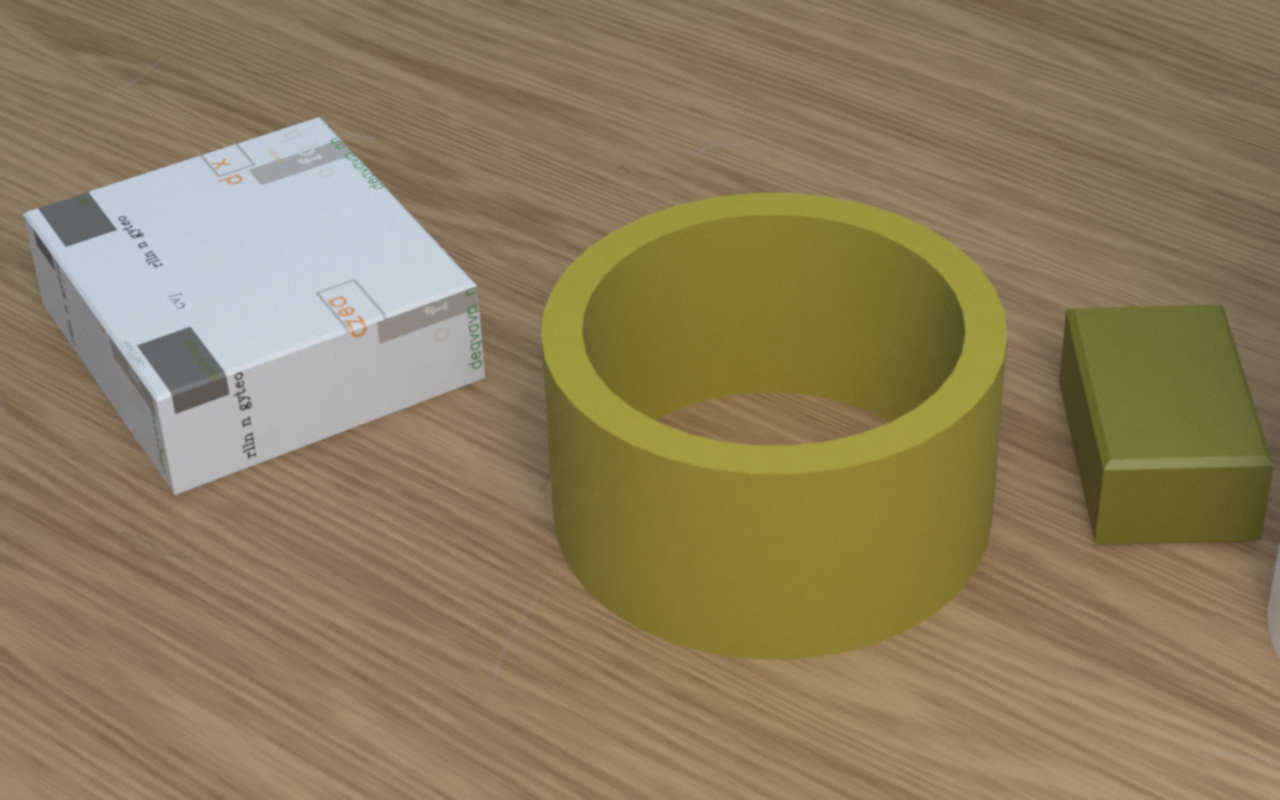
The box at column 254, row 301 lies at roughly 0.540 metres from the camera.
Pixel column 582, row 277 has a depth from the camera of 0.508 metres.
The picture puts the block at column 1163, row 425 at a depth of 0.505 metres.
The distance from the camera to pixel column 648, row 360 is 0.535 metres.
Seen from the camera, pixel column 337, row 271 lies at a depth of 0.547 metres.
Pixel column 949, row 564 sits 0.492 metres from the camera.
